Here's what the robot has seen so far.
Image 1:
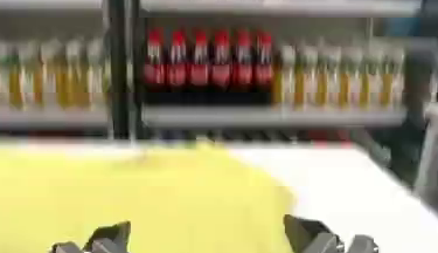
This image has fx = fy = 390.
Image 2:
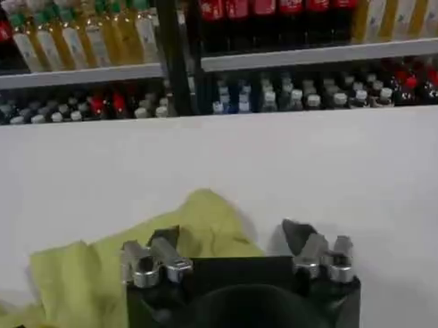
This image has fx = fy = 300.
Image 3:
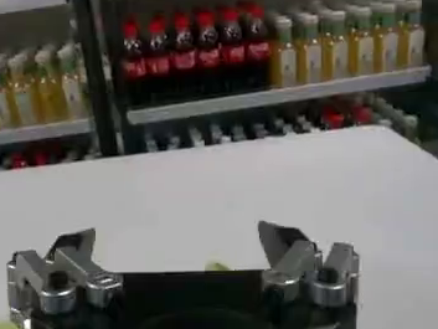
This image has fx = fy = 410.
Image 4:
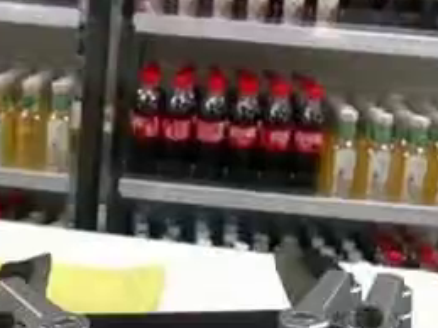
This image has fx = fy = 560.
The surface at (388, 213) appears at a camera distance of 1228 mm.
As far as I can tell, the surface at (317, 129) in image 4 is 1232 mm from the camera.
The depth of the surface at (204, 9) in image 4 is 1223 mm.
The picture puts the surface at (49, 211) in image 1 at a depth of 361 mm.
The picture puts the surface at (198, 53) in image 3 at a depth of 1162 mm.
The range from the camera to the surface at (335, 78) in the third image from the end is 1021 mm.
